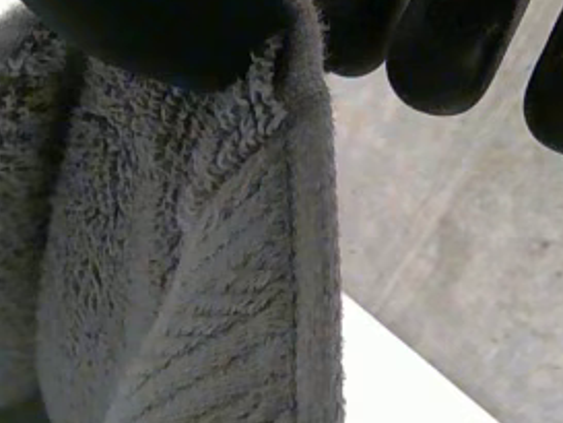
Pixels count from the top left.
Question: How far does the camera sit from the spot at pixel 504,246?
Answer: 28 inches from the camera.

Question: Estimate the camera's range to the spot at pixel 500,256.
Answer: Estimated at 28 inches.

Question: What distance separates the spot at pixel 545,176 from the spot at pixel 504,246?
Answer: I get 3 inches.

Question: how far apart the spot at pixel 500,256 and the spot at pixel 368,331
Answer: Straight line: 5 inches.

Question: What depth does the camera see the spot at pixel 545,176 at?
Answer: 27 inches from the camera.

